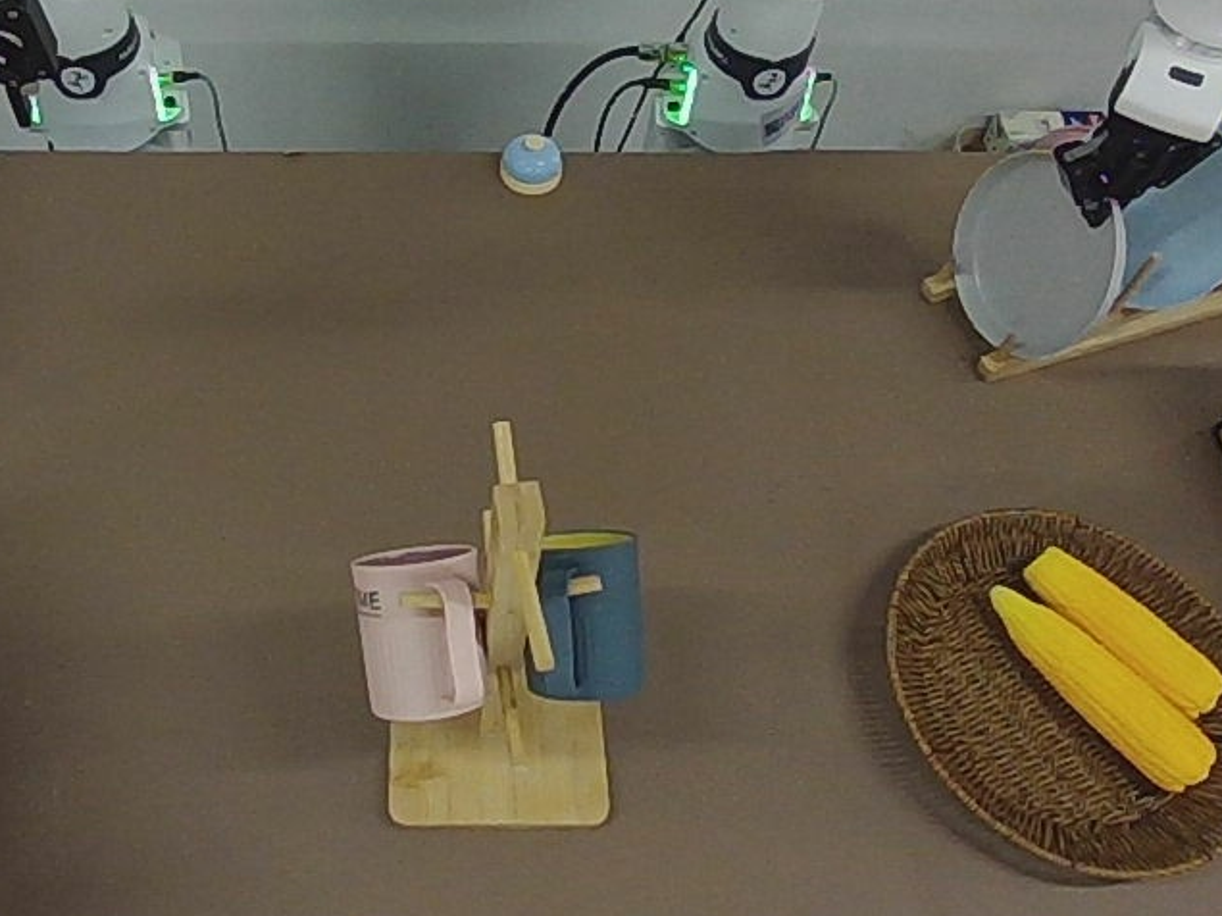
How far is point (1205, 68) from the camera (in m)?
0.809
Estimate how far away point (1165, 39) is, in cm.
82.1
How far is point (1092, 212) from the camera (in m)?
0.993
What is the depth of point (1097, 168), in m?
0.966
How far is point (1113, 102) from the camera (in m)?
0.902
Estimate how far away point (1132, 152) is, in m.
0.919
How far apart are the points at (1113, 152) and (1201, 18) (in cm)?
14.3
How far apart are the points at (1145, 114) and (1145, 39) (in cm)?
5.7
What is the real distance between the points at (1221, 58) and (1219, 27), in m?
0.025
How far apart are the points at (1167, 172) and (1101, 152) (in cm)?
8.4
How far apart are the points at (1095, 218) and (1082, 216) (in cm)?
1.0
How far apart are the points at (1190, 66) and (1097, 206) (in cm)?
19.2
